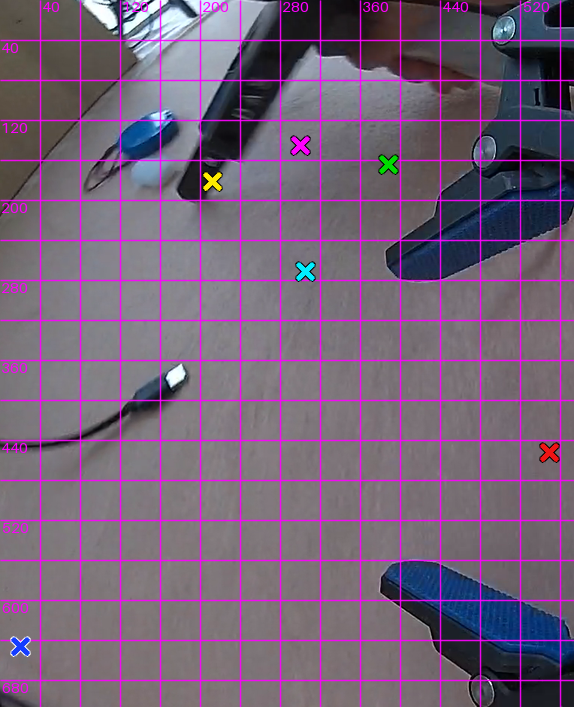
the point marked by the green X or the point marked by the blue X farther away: point marked by the green X
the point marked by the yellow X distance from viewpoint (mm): 242
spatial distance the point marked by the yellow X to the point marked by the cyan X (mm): 88
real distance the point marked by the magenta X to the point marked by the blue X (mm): 303
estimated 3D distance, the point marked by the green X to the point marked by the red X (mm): 157
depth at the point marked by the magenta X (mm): 250
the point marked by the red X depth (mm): 128
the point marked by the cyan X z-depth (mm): 200
